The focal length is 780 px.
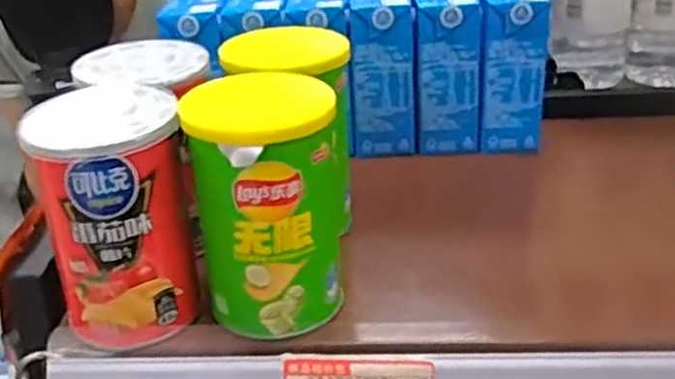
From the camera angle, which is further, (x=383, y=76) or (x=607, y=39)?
(x=607, y=39)

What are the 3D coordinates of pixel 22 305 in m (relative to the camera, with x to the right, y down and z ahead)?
(-0.169, 0.062, 0.417)

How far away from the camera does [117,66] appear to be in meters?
0.408

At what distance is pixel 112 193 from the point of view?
335mm

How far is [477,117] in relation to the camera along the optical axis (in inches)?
21.42

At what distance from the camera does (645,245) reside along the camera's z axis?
0.765 m

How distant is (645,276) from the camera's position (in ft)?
2.564

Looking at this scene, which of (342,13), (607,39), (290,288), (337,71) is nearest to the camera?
(290,288)

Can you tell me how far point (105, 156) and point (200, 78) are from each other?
0.093 m

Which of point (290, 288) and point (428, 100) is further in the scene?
point (428, 100)

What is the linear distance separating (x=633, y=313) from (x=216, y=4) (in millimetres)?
530

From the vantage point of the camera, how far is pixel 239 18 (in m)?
0.516

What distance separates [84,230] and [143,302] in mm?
46

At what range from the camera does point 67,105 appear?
0.349 metres

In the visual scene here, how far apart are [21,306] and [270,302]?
14.9 cm

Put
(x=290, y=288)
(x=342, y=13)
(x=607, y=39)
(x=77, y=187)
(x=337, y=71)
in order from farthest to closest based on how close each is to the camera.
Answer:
(x=607, y=39)
(x=342, y=13)
(x=337, y=71)
(x=290, y=288)
(x=77, y=187)

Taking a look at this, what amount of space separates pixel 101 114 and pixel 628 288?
0.616 metres

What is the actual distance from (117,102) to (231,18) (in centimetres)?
18.4

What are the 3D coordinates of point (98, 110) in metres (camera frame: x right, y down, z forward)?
(-0.105, -0.035, 0.342)

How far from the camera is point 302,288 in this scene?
0.366 meters

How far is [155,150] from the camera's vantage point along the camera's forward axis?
33.9 centimetres

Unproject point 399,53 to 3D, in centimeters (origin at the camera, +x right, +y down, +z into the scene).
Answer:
(4.1, -9.1, 52.5)

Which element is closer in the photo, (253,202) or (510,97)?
(253,202)
